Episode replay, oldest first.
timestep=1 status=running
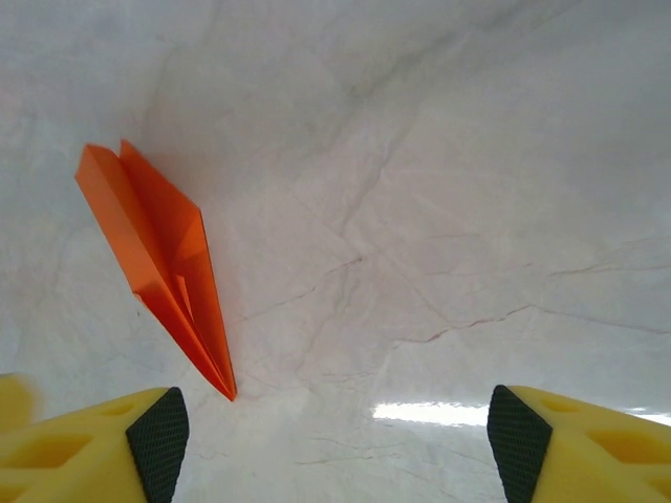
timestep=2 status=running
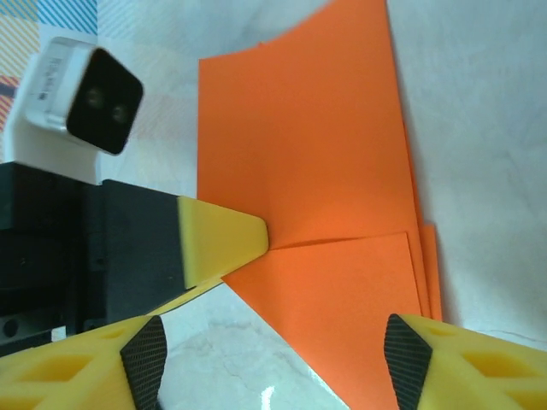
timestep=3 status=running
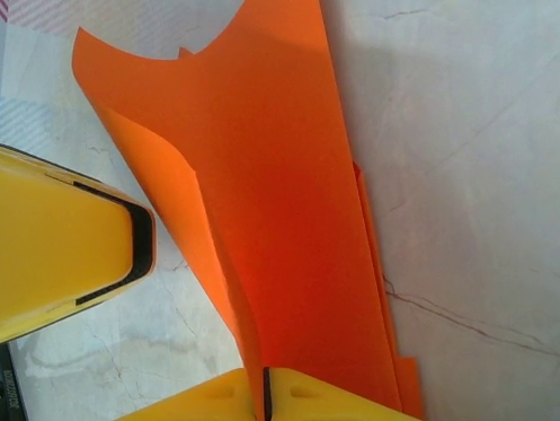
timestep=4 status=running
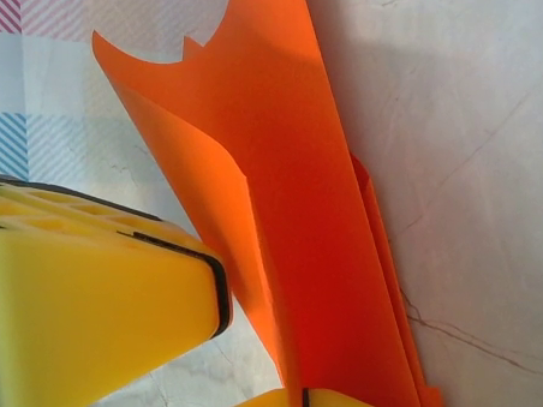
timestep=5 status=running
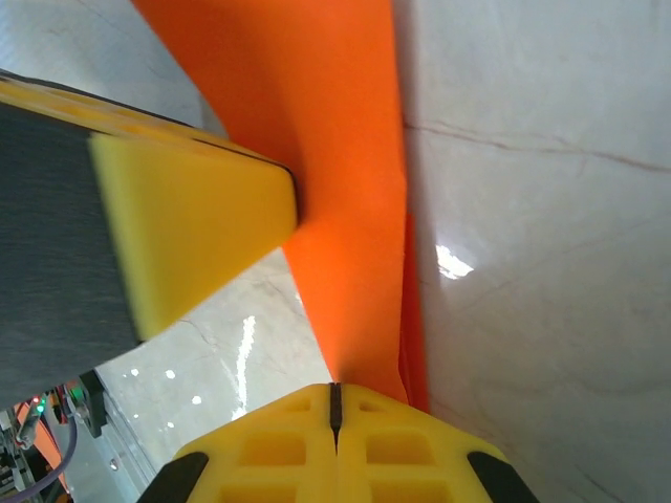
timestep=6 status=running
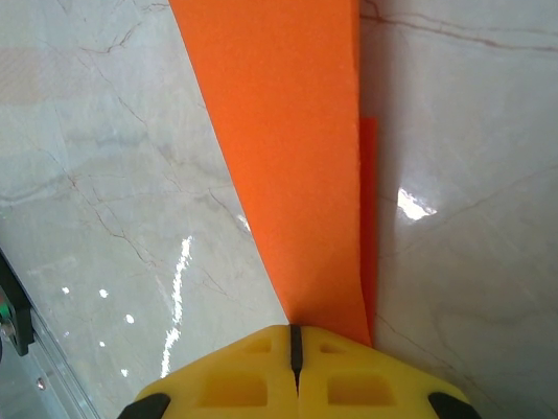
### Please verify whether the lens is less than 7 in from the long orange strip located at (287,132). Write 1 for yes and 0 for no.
1

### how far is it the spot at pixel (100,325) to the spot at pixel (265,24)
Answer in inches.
around 7 in

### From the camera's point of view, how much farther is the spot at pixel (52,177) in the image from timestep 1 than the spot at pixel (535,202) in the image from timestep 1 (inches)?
around 8 in

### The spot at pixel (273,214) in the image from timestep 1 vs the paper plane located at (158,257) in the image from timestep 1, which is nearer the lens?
the spot at pixel (273,214) in the image from timestep 1

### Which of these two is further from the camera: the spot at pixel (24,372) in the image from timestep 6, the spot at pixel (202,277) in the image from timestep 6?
the spot at pixel (24,372) in the image from timestep 6

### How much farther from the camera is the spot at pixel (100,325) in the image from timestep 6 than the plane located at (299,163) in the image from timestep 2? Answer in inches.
2 in

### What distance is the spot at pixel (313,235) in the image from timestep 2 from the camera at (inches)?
around 6 in

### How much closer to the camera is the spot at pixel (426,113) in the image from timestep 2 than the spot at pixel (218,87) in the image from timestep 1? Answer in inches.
5 in

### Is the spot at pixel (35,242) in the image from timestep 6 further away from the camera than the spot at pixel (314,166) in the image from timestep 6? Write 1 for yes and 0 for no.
1

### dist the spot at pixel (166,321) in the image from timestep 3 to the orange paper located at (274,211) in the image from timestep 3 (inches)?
around 3 in

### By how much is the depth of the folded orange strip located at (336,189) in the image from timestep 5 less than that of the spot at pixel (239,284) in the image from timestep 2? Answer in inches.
3 in

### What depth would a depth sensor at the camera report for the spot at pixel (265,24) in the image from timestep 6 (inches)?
around 3 in

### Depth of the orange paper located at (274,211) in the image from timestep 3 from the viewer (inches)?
around 4 in

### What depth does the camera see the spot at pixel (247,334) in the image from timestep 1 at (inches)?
around 11 in

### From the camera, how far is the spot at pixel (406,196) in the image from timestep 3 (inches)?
around 3 in

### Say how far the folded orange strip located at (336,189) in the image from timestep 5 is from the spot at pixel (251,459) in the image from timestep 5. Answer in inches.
around 2 in

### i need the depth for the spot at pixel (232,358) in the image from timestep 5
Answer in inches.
around 6 in

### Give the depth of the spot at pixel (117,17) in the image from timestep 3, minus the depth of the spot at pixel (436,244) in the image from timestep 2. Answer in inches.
4 in

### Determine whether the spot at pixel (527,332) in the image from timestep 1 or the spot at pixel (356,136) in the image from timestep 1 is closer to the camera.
the spot at pixel (527,332) in the image from timestep 1

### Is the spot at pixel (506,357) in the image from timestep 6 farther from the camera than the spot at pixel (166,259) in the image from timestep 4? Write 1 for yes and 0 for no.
0

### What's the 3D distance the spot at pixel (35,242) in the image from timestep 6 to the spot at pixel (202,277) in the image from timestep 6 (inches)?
around 7 in

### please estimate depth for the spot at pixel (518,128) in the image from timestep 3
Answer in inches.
around 3 in

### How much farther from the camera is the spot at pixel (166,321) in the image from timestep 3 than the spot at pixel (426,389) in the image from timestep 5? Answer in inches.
3 in

